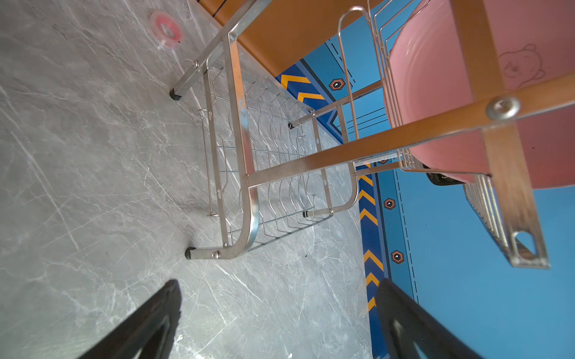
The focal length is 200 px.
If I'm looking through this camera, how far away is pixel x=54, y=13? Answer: 22.5 cm
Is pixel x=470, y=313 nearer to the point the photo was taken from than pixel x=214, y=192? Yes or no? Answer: no
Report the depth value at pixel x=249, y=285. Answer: 35.7 cm
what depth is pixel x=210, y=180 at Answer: 33.8 cm
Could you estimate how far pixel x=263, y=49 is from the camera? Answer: 50.5 cm
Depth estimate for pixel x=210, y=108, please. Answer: 26.5 cm
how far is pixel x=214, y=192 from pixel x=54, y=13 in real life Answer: 26.9 cm
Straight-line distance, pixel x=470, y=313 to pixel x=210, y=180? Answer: 85.6 cm
